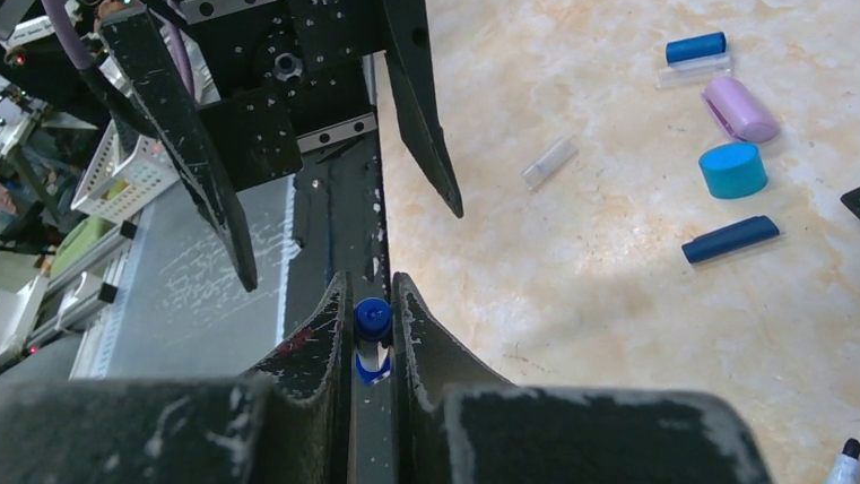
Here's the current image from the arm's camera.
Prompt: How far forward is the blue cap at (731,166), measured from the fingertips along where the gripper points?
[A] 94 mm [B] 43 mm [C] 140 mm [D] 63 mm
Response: A

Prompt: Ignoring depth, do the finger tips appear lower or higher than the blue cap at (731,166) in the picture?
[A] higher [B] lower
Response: B

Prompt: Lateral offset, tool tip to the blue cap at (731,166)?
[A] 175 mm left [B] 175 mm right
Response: B

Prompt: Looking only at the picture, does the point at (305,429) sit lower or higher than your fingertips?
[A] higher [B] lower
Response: B

